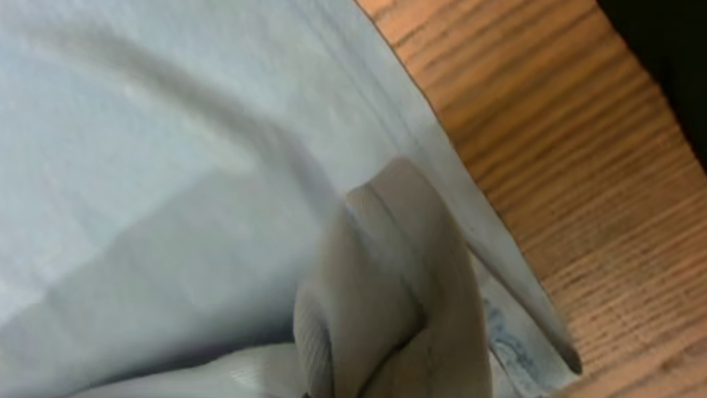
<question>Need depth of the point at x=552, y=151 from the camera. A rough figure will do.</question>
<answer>Approximately 15 centimeters</answer>
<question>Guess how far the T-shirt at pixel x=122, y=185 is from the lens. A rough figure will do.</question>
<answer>Approximately 18 centimeters</answer>
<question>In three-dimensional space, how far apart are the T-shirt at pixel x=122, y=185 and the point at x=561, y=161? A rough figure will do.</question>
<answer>Approximately 14 centimeters</answer>
